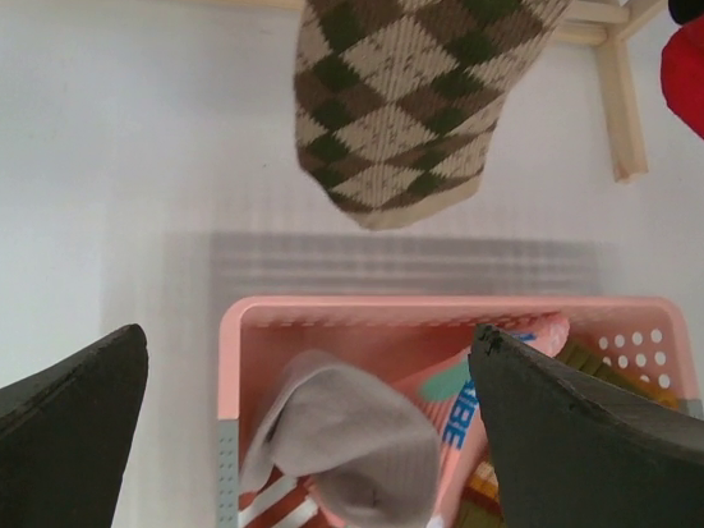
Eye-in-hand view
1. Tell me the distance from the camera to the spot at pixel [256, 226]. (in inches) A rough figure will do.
16 inches.
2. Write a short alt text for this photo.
Sock hanging above a pink laundry basket
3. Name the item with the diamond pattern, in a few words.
an argyle sock
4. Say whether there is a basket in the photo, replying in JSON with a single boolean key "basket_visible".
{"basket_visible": true}
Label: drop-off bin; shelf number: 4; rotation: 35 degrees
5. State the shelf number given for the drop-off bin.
4
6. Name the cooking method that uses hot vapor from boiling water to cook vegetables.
Steaming
